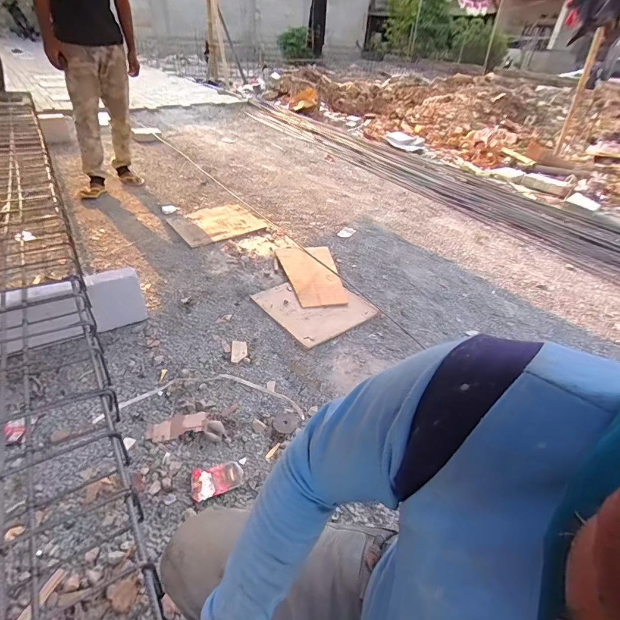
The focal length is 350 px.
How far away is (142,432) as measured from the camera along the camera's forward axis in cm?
99.0

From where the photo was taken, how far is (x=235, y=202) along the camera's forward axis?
2285mm

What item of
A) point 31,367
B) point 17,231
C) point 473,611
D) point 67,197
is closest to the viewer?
point 473,611

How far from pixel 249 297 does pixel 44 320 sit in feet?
2.296

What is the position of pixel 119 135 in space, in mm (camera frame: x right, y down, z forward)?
(-1216, -1117, 2268)

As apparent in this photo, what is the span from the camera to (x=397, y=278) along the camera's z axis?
171.6 centimetres

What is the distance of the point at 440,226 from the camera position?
2.332 m

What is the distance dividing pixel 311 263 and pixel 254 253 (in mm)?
306

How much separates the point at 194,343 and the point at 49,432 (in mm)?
477

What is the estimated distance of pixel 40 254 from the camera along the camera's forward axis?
151.9cm

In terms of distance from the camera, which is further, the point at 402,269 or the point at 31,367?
the point at 402,269

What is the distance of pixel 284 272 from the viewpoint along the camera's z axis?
167.3 centimetres

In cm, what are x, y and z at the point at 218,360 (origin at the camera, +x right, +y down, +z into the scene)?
(-31.3, 17.3, 120.8)

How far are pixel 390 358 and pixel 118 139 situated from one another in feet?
7.329

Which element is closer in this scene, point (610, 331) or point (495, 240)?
point (610, 331)

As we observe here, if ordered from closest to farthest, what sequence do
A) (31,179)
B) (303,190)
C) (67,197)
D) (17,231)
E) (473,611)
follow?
(473,611), (17,231), (31,179), (67,197), (303,190)

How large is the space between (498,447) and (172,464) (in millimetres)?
926

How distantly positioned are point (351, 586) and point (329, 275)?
128.4 cm

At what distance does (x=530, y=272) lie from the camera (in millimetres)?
1884

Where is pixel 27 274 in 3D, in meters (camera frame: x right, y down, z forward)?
(-1.185, -0.148, 1.486)

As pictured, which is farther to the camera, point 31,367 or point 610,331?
point 610,331

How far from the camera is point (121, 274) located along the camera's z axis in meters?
1.242

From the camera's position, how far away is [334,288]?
1.559m
